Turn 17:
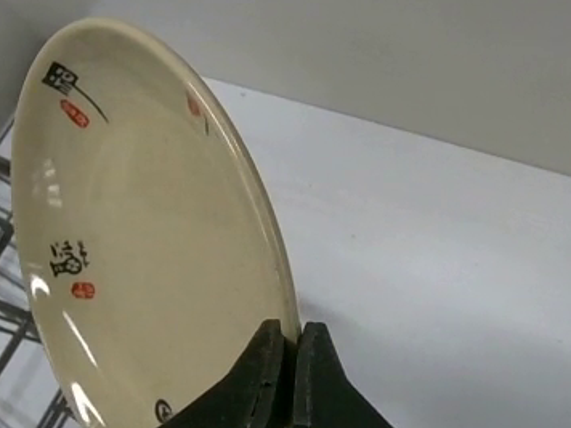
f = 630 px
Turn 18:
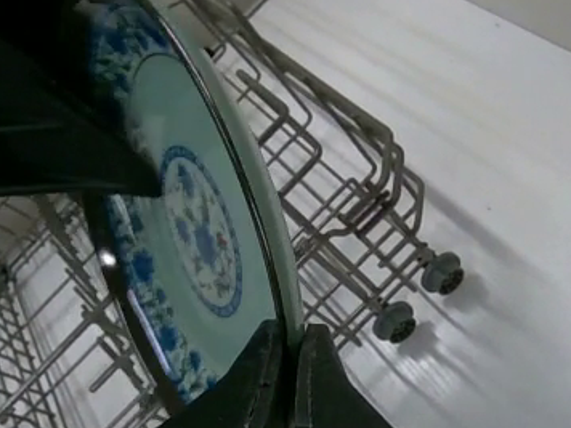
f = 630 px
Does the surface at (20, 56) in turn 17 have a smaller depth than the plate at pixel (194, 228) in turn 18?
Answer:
no
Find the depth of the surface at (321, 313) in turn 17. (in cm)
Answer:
49 centimeters
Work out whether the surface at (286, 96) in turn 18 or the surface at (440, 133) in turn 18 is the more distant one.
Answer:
the surface at (286, 96) in turn 18
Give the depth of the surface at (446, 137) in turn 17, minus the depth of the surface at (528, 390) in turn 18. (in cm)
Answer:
7 centimeters
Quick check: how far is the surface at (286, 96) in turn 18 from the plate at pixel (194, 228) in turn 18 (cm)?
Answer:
53 centimeters
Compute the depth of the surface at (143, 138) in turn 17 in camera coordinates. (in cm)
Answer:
20 centimeters
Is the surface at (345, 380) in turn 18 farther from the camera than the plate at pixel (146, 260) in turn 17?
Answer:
no
